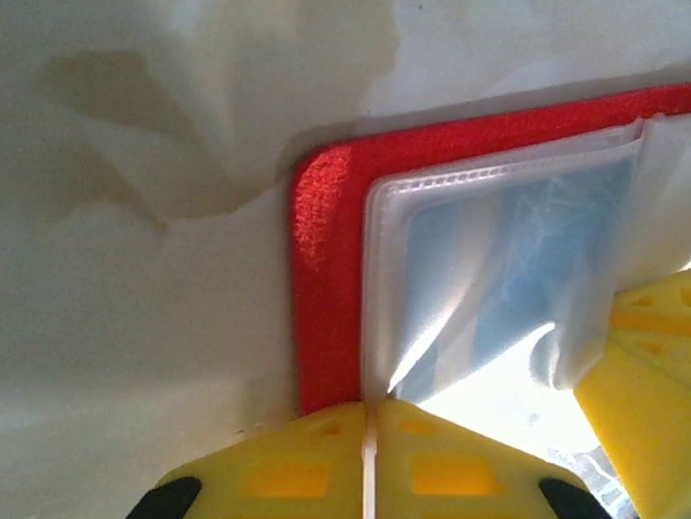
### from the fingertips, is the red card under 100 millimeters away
yep

